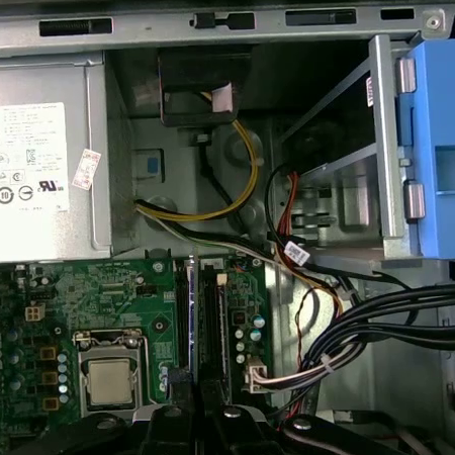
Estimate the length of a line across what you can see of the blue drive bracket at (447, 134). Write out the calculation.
Physical size ≈ 8.0 cm
Edge pixels: (447, 40), (447, 258)
Apparent size = 258 − 40 = 218 px
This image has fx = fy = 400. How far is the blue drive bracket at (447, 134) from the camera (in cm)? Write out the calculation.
Distance from the camera = focal length × physical size / apparent size = 400 × 8.0 / 218 = 14.7 cm
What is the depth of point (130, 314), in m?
0.295
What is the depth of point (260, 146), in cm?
30.3
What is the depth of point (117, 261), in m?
0.297
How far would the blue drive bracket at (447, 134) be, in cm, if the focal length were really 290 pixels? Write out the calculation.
Distance from the camera = focal length × physical size / apparent size = 290 × 8.0 / 218 = 10.6 cm
